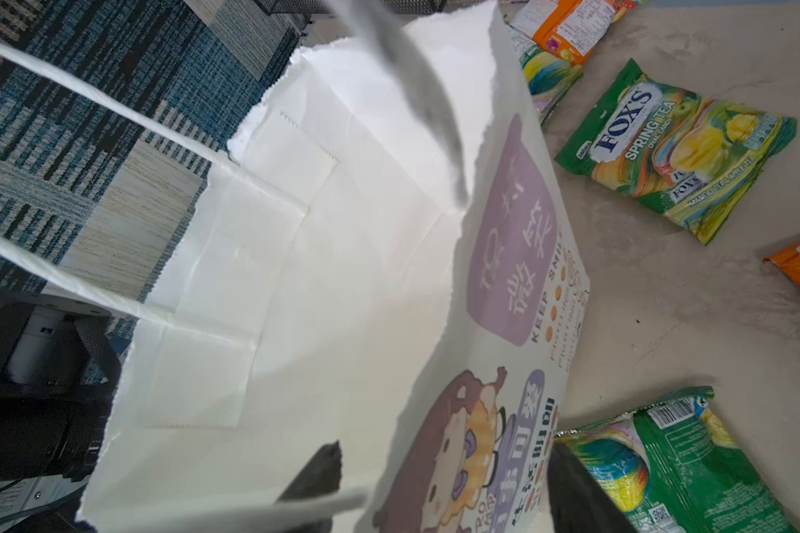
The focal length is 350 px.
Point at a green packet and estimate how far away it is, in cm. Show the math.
Pixel: (678, 148)
Edges: (599, 100), (752, 183)
Size in the image = sqrt((752 - 599)^2 + (183 - 100)^2) = 174 px
Real size: about 16.5 cm
Distance = focal length * real size / size in the image = 350 * 16.5 / 174 = 33.2 cm
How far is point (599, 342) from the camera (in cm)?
33.3
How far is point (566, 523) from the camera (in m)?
0.082
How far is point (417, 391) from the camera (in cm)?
8.0
